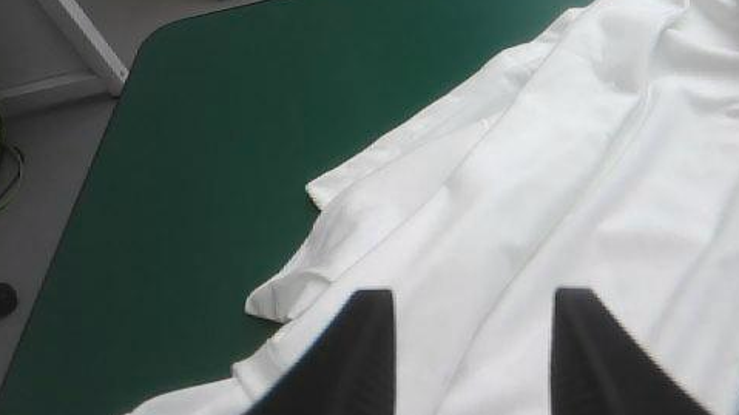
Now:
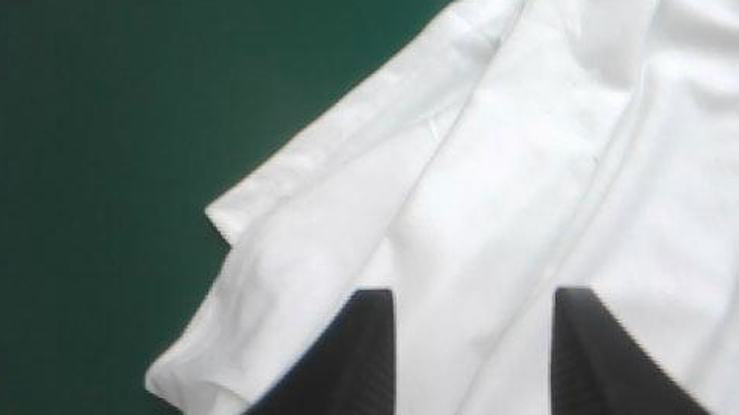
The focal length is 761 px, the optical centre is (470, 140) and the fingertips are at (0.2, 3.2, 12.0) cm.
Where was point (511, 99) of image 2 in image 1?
[545, 100]
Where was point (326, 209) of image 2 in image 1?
[397, 176]
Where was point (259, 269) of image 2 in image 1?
[343, 214]
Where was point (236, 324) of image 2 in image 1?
[324, 244]
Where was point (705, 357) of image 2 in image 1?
[693, 268]
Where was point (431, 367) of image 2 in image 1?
[471, 265]
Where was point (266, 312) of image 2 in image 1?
[348, 234]
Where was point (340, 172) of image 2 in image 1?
[409, 155]
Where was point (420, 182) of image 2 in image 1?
[471, 147]
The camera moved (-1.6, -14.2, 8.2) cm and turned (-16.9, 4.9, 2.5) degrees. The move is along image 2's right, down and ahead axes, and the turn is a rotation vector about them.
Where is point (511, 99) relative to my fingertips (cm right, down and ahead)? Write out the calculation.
Match in image 1: (545, 100)
Lens distortion: small
With the camera's turn undone = (545, 100) rotated by (16.9, -4.9, -2.5) degrees = (475, -137)
Shift in y = -137 - 99 = -236 px
Pixels from centre = -137 - 140 = -277 px
Depth = (focal length * move down - pixels from centre * move ahead) / shift = (761 * (-14.2) - (-277) * 8.2) / (-236) = (-10806.2 - (-2271.4)) / (-236) = -8534.8 / (-236) = 36.2 cm
Right of the camera = (x - centre x) * depth / focal length = (511 - 470) * 36.2 / 761 = 2.0 cm
Down from the camera = (y - centre y) * depth / focal length = (99 - 140) * 36.2 / 761 = -2.0 cm
From the fingertips = (right, down, depth) - fingertips = (2.0, -2.0, 36.2) - (0.2, 3.2, 12.0) = (1.8, -5.2, 24.2) cm
Is that point where the fingertips would close? no
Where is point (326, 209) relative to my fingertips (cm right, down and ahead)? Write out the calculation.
Match in image 1: (397, 176)
Lens distortion: small
With the camera's turn undone = (397, 176) rotated by (16.9, -4.9, -2.5) degrees = (324, -49)
Shift in y = -49 - 209 = -258 px
Pixels from centre = -49 - 140 = -189 px
Depth = (focal length * move down - pixels from centre * move ahead) / shift = (761 * (-14.2) - (-189) * 8.2) / (-258) = (-10806.2 - (-1549.8)) / (-258) = -9256.4 / (-258) = 35.9 cm
Right of the camera = (x - centre x) * depth / focal length = (326 - 470) * 35.9 / 761 = -6.8 cm
Down from the camera = (y - centre y) * depth / focal length = (209 - 140) * 35.9 / 761 = 3.3 cm
From the fingertips = (right, down, depth) - fingertips = (-6.8, 3.3, 35.9) - (0.2, 3.2, 12.0) = (-7.0, 0.1, 23.9) cm
Is that point where the fingertips would close? no
